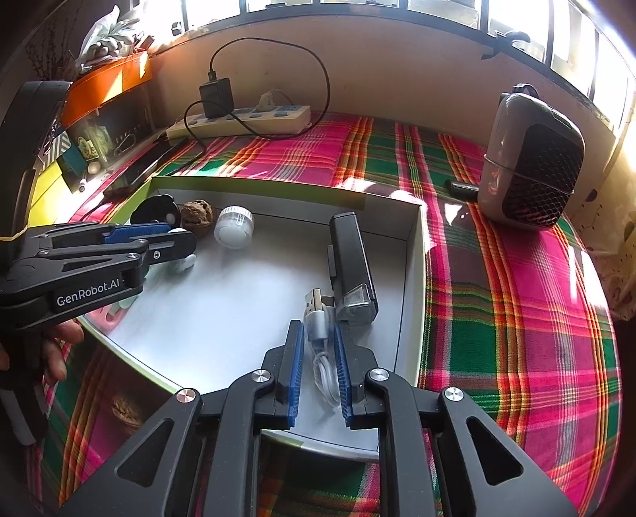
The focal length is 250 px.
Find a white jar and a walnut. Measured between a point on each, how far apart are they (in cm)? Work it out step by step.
White jar: at (235, 227), depth ≈ 15.6 cm
Walnut: at (198, 213), depth ≈ 16.4 cm
Difference across the image ≈ 3.6 cm
Depth difference = 16.4 - 15.6 = 0.8 cm
Distance = √(difference across the image² + depth difference²) = √(3.6² + 0.8²) = 3.7 cm
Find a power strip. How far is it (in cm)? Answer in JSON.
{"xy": [246, 119], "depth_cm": 30.5}
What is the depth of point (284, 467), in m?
0.090
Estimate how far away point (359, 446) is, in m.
0.096
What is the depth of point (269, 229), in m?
0.184
